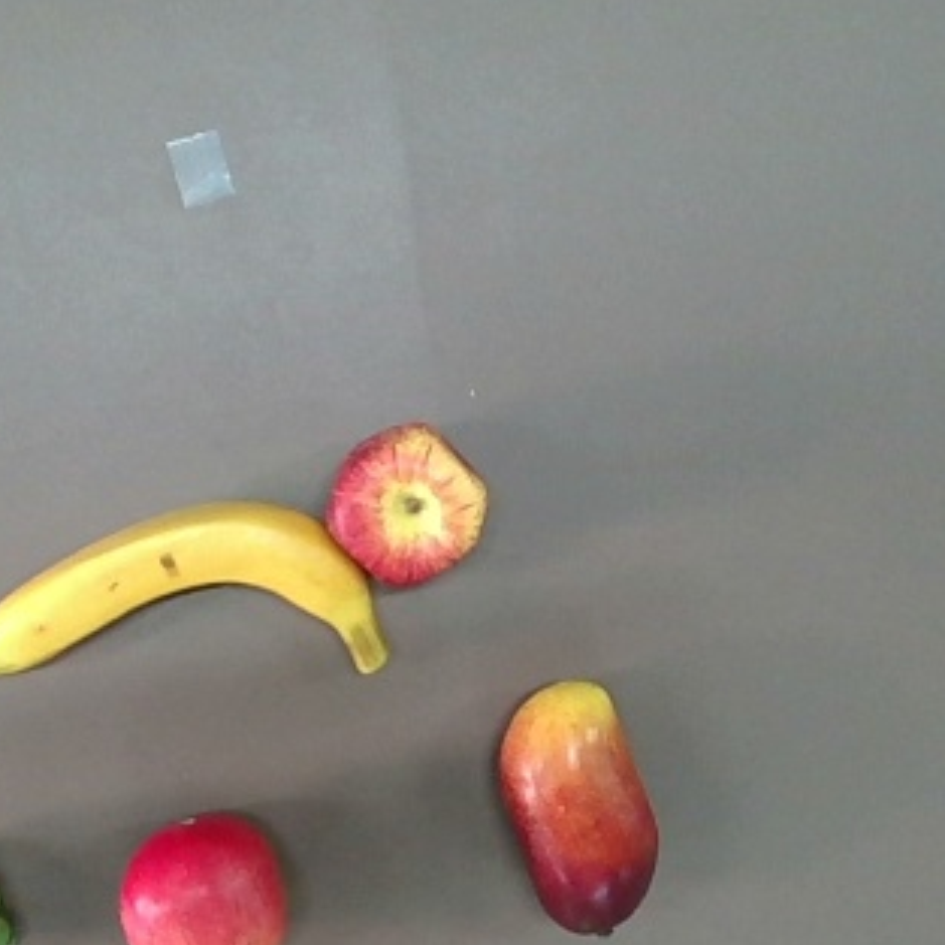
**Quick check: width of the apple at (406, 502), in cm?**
Around 6.6 cm across.

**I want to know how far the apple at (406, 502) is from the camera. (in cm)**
Somewhere near 49.5 cm.

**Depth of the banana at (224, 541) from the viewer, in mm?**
About 519 mm from the camera.

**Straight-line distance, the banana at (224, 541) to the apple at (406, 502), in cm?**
Best guess: 8.3 cm.

